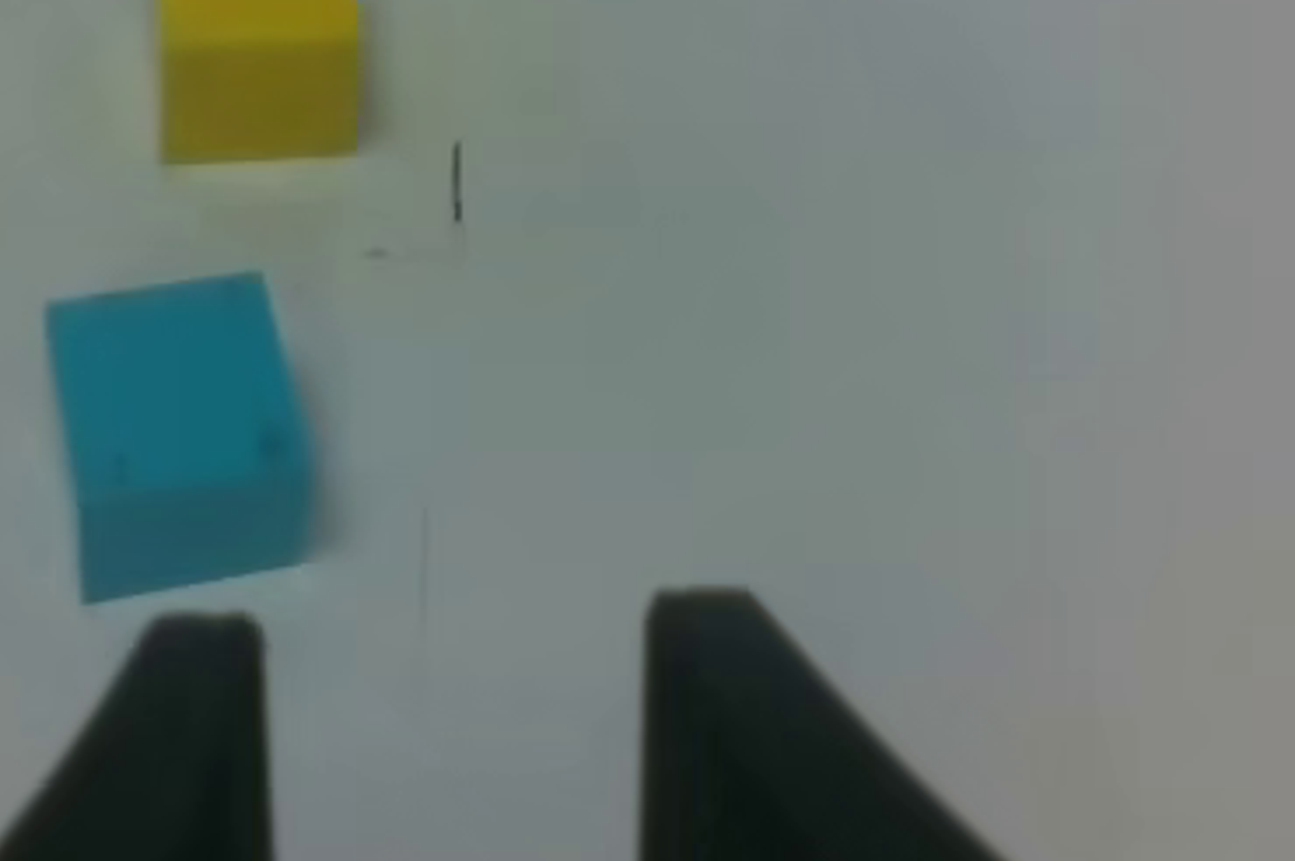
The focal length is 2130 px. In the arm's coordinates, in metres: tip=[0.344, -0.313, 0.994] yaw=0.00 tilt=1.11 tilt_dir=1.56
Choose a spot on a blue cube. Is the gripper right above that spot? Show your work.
Blue cube: at (176, 432)
Where the gripper would land: below the picture
Offset right in the picture ≈ -0.018 m
Offset up in the picture ≈ 0.150 m
Picture right, in the arm's axes = (cos(yaw), sin(yaw)) = (cos(0.00), sin(0.00)) = (1.000, 0.000)
Picture up, in the arm's axes = (-sin(yaw), cos(yaw)) = (0.000, 1.000)
Move = offset right × picture right + offset up × picture up = -0.018 × (1.000, 0.000) + 0.150 × (0.000, 1.000) = (-0.018, 0.150) m
Goal = tip + move = (0.344, -0.313) + (-0.018, 0.150) = (0.326, -0.163) m
Length of the move = √((-0.018)² + 0.150²) = 0.151 m
Lined up (within 0.02 m)? 0.151 ≥ 0.02, so no
